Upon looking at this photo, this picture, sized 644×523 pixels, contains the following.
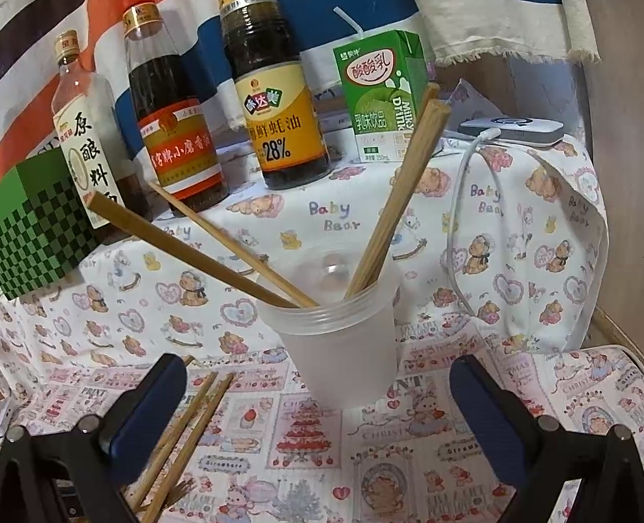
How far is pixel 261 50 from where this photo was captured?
7.61 inches

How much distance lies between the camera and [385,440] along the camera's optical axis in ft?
0.601

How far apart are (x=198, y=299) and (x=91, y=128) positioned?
0.675 feet

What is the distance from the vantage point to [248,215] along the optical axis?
239 mm

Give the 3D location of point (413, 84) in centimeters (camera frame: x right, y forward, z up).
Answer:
(6.7, 19.7, 13.1)

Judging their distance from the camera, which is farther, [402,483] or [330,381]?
[330,381]

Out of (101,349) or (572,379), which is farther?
(101,349)

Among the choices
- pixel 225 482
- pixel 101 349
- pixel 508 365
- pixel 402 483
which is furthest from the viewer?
pixel 101 349

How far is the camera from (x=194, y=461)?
193 millimetres

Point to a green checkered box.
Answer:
[35,234]

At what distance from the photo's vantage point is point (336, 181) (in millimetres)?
233

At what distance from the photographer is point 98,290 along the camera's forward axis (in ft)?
0.894

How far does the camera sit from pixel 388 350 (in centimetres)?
20.8

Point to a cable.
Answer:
(489, 134)

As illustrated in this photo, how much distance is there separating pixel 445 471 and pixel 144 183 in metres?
0.373

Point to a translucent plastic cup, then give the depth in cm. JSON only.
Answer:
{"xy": [337, 345], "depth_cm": 17.8}

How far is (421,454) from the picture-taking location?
0.544ft

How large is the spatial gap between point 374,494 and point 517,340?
21.3cm

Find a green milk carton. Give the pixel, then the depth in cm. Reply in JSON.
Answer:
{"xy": [380, 94], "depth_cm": 21.8}

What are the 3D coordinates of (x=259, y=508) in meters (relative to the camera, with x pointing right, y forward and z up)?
(-0.040, 0.152, -0.160)

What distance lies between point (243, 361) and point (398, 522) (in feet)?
0.698
